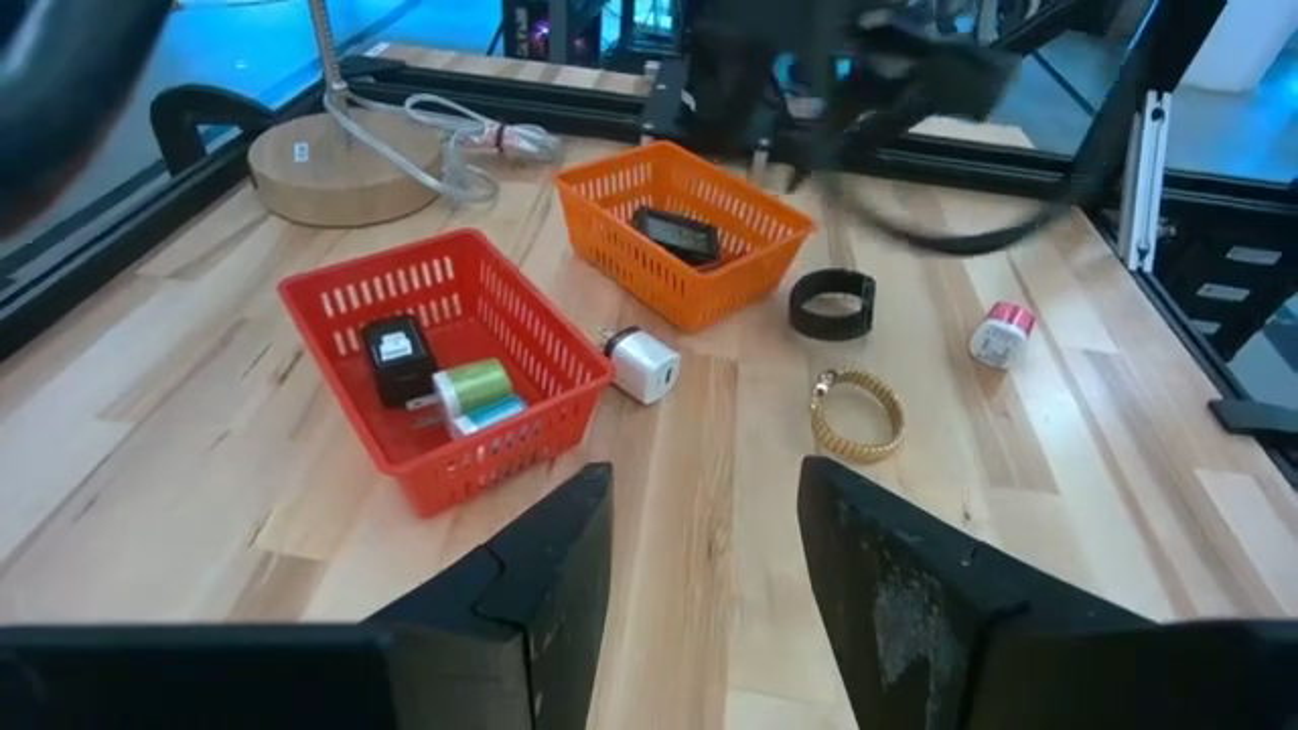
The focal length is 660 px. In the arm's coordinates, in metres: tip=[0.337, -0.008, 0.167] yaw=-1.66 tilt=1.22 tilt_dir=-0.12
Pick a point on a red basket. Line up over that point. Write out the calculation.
Red basket: at (443, 280)
Spot straight below the gripper: below the picture
Error right in the picture ≈ -0.126 m
Error up in the picture ≈ 0.261 m
Picture right, in the arm's axes = (cos(yaw), sin(yaw)) = (cos(-1.66), sin(-1.66)) = (-0.089, -0.996)
Picture up, in the arm's axes = (-sin(yaw), cos(yaw)) = (0.996, -0.089)
Move = error right · picture right + error up · picture up = -0.126 · (-0.089, -0.996) + 0.261 · (0.996, -0.089) = (0.271, 0.102) m
Target = tip + move = (0.337, -0.008) + (0.271, 0.102) = (0.608, 0.094) m
Length of the move = √(0.271² + 0.102²) = 0.290 m
Lined up already (within 0.02 m)? 0.290 ≥ 0.02, so no
